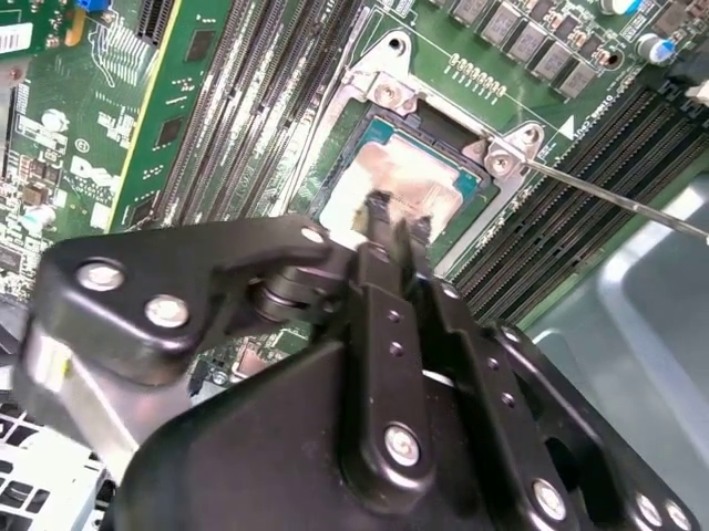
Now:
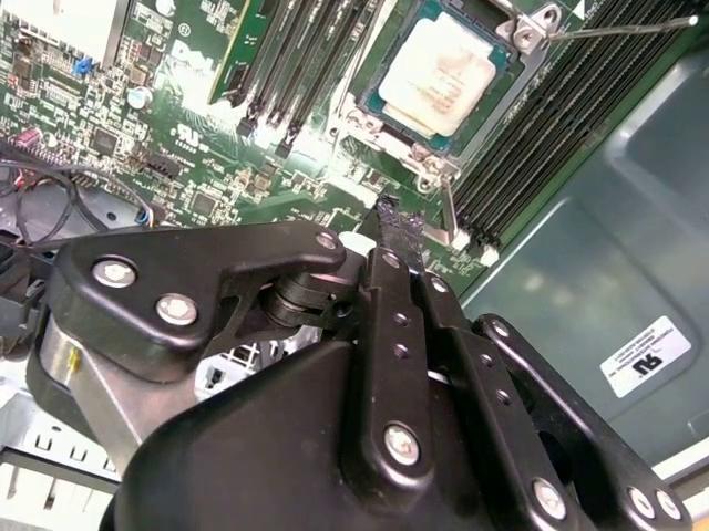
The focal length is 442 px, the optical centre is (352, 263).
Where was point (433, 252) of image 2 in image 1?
hidden
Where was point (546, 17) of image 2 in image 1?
[526, 135]
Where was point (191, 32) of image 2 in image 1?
[90, 148]
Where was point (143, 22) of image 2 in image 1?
[32, 137]
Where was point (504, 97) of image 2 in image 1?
[476, 221]
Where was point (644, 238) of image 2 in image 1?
[641, 430]
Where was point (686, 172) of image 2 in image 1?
[697, 350]
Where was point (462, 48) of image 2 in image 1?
[420, 174]
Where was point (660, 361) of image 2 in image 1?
out of view
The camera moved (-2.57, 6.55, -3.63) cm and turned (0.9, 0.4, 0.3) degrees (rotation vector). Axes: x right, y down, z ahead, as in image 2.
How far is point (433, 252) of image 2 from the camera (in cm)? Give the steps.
Same point in image 1: hidden, so can't triangulate
Estimated depth ≈ 26.1 cm
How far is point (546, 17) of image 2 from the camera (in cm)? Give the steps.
Same point in image 1: (526, 135)
Lens distortion: small
Without the rotation = (526, 135) rotated by (-0.9, -0.4, -0.3) degrees = (521, 142)
Disparity in y = 142 − 17 = 125 px
Pixels from centre = 142 − 263 = -121 px
Depth = (focal length × move down − pixels from centre × move ahead) / disparity = (442 × 6.55 − (-121) × (-3.63)) / 125 = (2895.1 − 439.23) / 125 = 2455.87 / 125 = 19.6 cm
